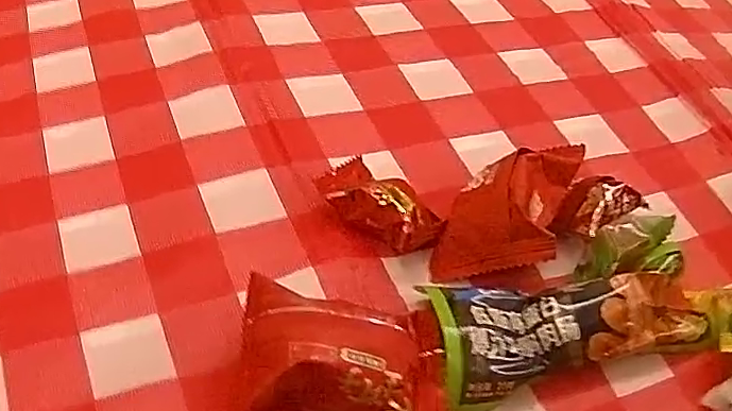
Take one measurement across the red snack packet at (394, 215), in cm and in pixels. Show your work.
Real size ≈ 4.6 cm
Edge pixels: (329, 172), (434, 241)
Apparent size = √((434 − 329)² + (241 − 172)²) = 126 px
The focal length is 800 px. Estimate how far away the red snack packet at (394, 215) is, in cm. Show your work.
Distance = focal length × real size ÷ apparent size = 800 × 4.6 ÷ 126 = 29.2 cm
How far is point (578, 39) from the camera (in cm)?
40.8
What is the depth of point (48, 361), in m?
0.250
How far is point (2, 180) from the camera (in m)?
0.300
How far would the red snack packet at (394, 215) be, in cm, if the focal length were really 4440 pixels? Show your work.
Distance = focal length × real size ÷ apparent size = 4440 × 4.6 ÷ 126 = 162.1 cm
